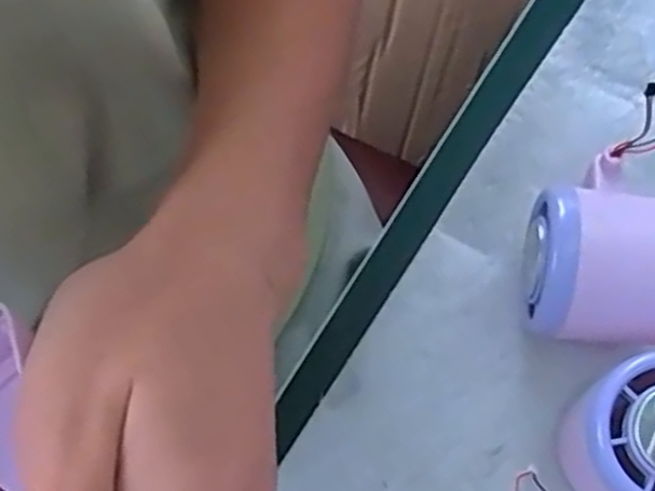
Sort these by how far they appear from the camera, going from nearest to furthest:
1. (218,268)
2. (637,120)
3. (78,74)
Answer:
(218,268), (78,74), (637,120)

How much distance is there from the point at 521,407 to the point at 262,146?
0.139 metres

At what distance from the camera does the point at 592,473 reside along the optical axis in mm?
281

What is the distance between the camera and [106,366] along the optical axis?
7.35 inches

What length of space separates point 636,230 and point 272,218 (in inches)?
5.47

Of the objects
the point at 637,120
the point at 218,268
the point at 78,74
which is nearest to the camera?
the point at 218,268

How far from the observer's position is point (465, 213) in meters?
0.327

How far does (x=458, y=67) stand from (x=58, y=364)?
0.409 m

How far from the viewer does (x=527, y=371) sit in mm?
298

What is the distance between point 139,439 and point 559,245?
16.0 cm

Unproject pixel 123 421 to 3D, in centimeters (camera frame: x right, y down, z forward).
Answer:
(-4.4, 4.0, 18.1)

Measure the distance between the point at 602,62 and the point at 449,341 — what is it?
0.491 feet

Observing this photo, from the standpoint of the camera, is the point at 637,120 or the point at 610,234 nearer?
the point at 610,234

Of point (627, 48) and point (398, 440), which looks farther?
point (627, 48)

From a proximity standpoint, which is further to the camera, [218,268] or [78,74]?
[78,74]

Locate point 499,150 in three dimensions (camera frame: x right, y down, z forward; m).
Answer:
(0.075, -0.041, 0.336)

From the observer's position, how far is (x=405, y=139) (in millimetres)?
626

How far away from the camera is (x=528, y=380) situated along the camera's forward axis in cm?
29.7

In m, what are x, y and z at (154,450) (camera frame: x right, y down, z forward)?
(-0.037, 0.046, 0.178)

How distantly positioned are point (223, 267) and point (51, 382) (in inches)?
2.35

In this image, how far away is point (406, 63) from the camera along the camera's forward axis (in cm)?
57.9

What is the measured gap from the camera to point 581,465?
284 mm

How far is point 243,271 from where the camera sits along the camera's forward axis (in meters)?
0.233
